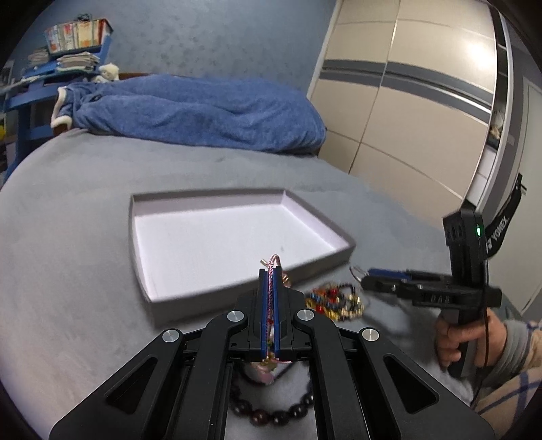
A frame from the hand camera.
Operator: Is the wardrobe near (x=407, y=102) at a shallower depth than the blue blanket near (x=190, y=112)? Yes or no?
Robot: No.
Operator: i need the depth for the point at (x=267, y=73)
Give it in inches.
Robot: 60.4in.
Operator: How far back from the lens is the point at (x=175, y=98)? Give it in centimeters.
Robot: 83.0cm.
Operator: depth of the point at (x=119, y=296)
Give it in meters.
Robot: 0.154m.
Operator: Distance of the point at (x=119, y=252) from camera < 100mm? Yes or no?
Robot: No.
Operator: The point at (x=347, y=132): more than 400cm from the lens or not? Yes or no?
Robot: No.
